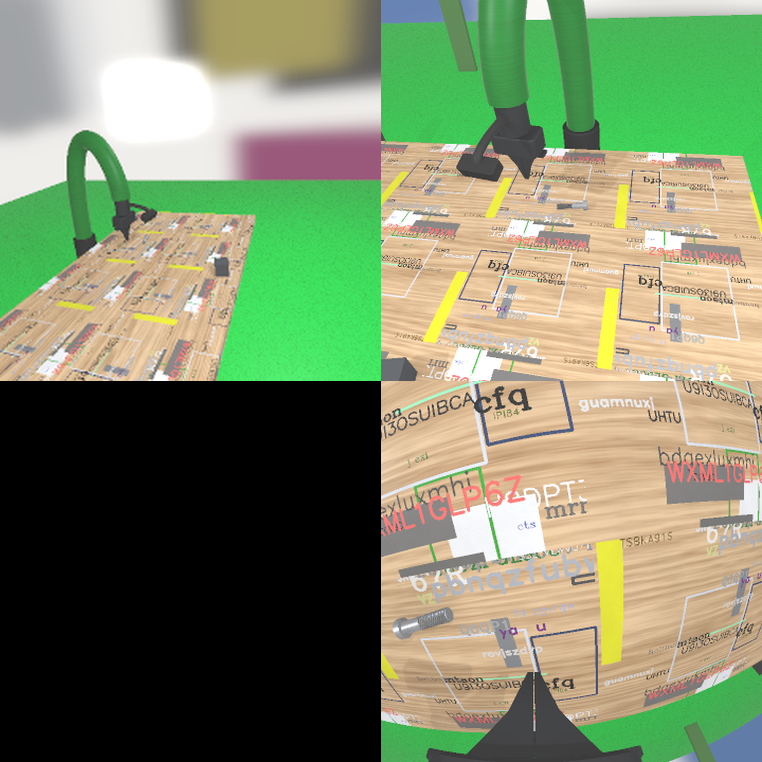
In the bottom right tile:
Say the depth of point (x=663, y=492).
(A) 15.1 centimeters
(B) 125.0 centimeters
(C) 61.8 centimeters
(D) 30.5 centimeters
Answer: A
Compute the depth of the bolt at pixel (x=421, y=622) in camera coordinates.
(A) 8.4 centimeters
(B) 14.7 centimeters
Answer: B
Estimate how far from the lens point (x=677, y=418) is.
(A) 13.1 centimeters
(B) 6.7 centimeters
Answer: A
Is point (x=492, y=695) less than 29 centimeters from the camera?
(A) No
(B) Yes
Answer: B
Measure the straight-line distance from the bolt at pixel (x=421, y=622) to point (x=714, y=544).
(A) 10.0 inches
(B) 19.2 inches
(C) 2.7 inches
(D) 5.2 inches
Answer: A
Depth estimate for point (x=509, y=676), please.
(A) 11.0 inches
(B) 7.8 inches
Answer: B
